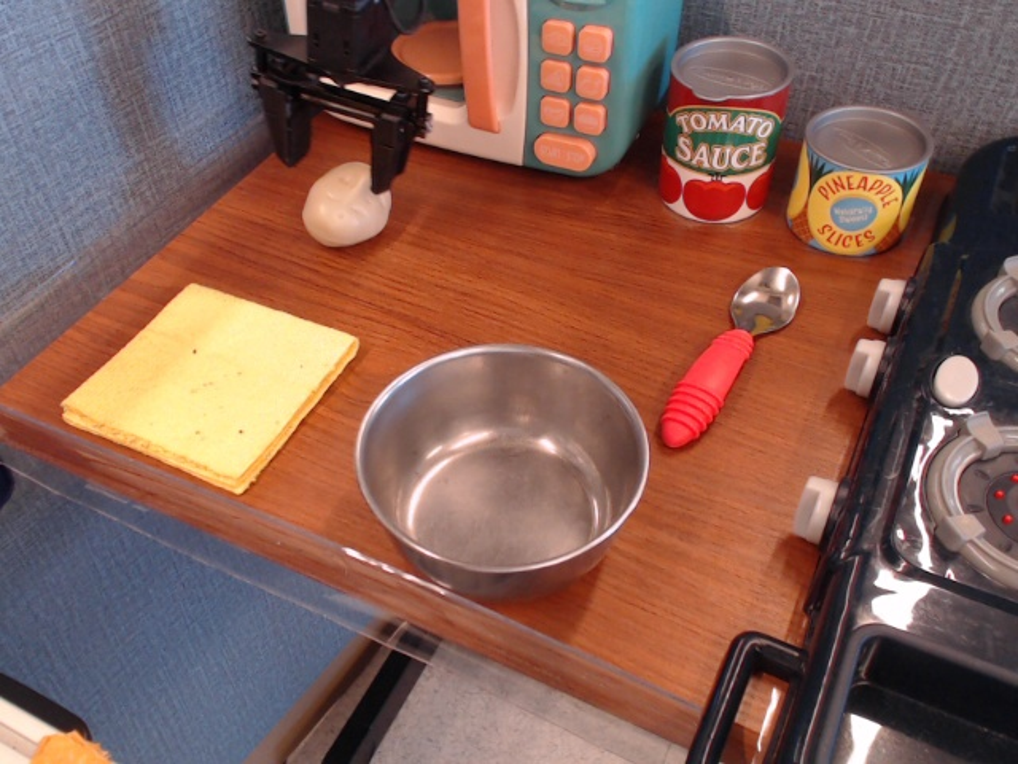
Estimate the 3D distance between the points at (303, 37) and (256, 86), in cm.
3.7
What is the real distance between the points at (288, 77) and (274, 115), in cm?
2.2
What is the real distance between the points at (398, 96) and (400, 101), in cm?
0.5
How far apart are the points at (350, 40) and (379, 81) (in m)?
0.024
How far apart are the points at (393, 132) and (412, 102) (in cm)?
2.1
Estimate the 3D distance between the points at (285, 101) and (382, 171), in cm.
6.2
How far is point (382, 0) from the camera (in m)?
0.493
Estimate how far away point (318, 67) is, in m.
0.492
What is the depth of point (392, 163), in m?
0.516
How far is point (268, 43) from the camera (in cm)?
50.3
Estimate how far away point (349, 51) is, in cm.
48.2
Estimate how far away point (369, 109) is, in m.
0.508
